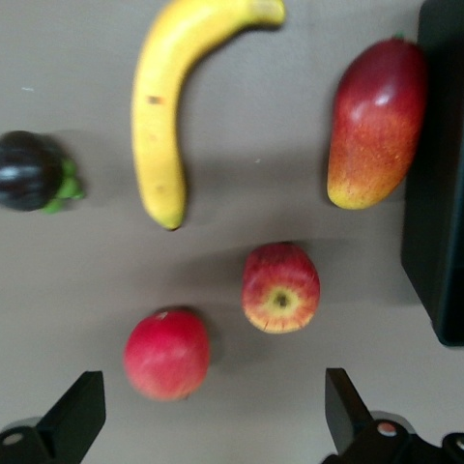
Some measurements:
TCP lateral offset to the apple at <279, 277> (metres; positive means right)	+0.04
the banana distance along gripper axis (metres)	0.11
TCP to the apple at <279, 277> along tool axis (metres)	0.13
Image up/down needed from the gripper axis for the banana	up
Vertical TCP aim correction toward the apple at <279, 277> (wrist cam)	up
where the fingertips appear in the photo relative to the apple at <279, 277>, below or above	below
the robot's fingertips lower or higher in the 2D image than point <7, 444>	higher
